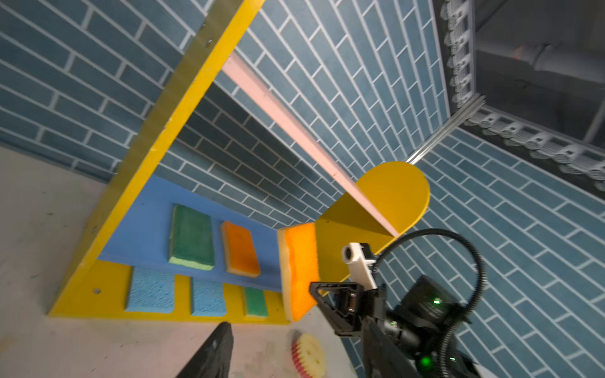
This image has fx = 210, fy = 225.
The sideways correction needed to align the end effector with the blue board at (140, 229) is 0.233 m left.
The lateral move that lines the hand up with the light blue sponge at (150, 290) is 0.267 m left.
The scene depth at the blue board at (140, 229) is 0.326 m.
Counting only the direction the gripper points, the light blue sponge at (150, 290) is ahead of the jaw tips by 0.234 m.
